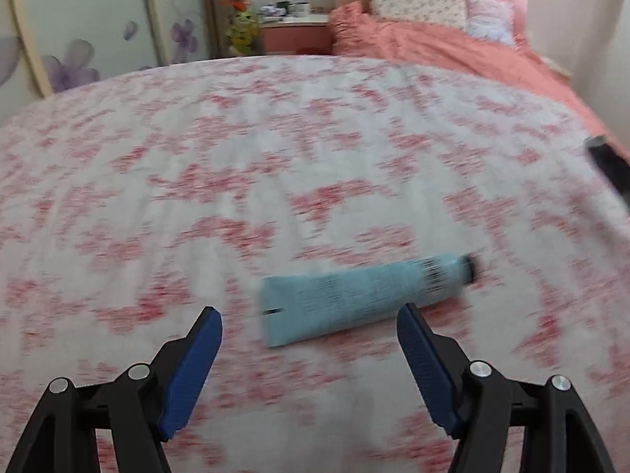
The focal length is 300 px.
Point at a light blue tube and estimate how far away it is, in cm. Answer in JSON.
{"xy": [364, 298], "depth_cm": 14.4}
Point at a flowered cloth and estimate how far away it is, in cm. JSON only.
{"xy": [263, 158], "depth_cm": 23.4}
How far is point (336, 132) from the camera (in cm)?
25.8
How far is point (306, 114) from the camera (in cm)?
27.8
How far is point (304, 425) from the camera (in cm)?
11.9
